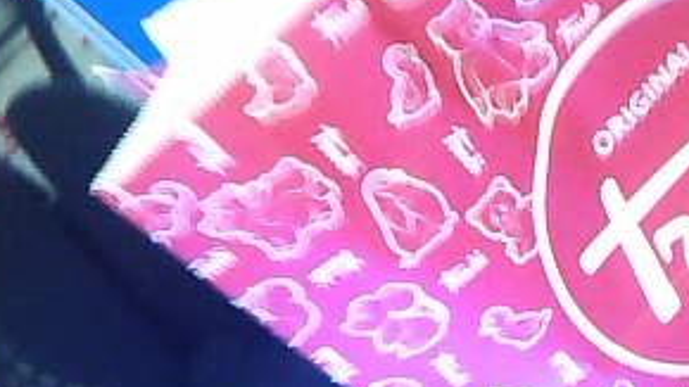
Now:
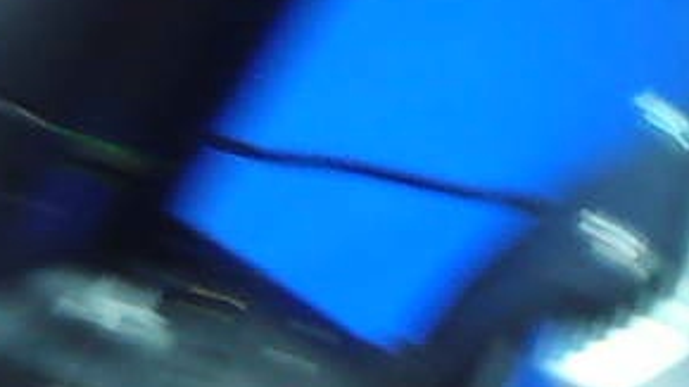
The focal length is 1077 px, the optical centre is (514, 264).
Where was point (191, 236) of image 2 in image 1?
moved
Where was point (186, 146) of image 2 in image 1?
moved
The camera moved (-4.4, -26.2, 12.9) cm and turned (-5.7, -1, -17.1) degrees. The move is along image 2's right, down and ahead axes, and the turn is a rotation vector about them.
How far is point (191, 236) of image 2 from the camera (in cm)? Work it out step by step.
In image 1: it moved, so can't triangulate
Depth: about 20.0 cm
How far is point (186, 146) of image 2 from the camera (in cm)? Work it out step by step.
In image 1: it moved, so can't triangulate
Depth: about 18.8 cm
